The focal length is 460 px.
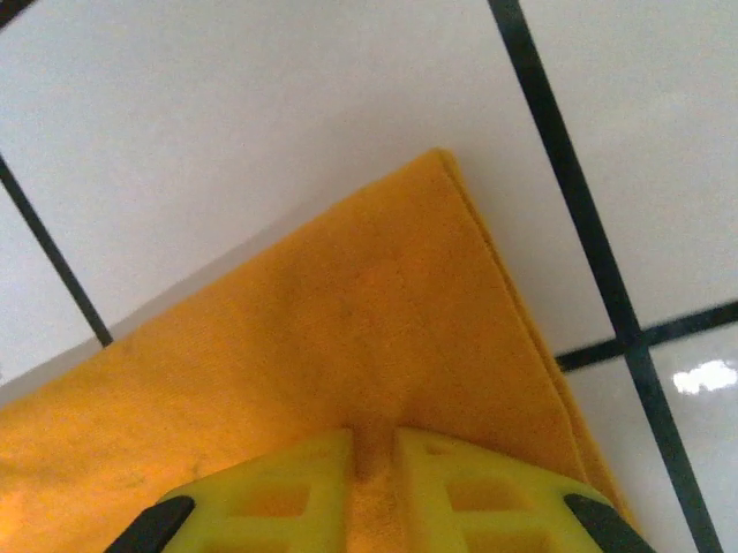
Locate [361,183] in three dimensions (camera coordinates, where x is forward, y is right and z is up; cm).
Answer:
(7.9, -0.1, 1.7)

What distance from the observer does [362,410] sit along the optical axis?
8.8 cm

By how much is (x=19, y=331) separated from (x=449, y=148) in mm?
106

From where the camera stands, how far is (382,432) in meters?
0.089

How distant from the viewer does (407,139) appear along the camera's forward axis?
75 millimetres

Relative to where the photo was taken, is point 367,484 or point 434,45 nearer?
point 434,45

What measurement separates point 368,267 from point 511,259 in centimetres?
2.4

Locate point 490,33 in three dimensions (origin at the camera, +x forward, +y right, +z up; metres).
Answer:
(0.068, 0.018, 0.037)

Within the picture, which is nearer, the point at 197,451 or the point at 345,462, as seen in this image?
the point at 345,462

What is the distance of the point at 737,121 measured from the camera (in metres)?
0.064

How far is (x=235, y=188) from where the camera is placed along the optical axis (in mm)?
84

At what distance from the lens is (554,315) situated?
0.078 metres

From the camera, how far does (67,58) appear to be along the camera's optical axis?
3.29 inches

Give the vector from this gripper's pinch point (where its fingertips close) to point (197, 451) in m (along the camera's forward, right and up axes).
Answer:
(0.006, -0.040, -0.003)

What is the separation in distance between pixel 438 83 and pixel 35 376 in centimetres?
11.3

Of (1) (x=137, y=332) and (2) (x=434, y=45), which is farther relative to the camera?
(1) (x=137, y=332)

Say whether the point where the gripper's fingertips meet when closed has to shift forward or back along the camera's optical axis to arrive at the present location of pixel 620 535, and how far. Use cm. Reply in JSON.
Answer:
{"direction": "back", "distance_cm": 3.9}

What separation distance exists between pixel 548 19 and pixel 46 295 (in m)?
0.112

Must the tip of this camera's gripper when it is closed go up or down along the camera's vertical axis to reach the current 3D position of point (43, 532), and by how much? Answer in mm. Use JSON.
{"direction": "down", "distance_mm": 30}

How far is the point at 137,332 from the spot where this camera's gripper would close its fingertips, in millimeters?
56

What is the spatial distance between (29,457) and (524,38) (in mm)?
138

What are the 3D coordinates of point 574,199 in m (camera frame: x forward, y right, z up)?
(0.072, 0.033, 0.013)

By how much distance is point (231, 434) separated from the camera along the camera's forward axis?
0.316 feet

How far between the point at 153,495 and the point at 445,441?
0.072 metres

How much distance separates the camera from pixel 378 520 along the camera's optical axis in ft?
0.306
